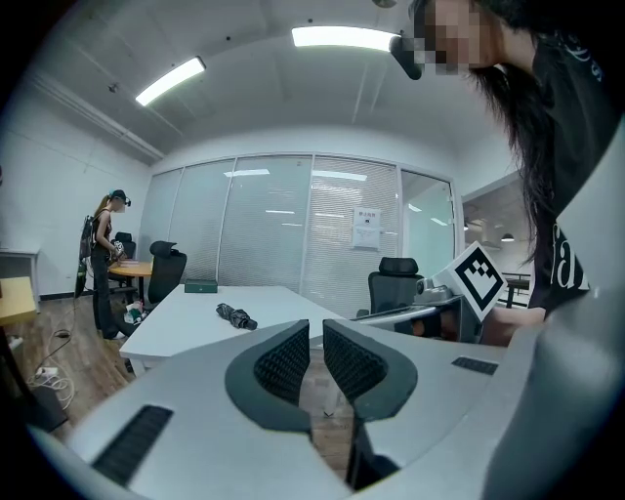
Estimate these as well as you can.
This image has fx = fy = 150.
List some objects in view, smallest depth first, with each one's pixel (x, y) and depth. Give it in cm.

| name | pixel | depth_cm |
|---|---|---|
| black folded umbrella | [239, 318] | 56.7 |
| dark green box | [190, 285] | 84.7 |
| black office chair | [394, 286] | 117.3 |
| white paper sign | [366, 229] | 158.1 |

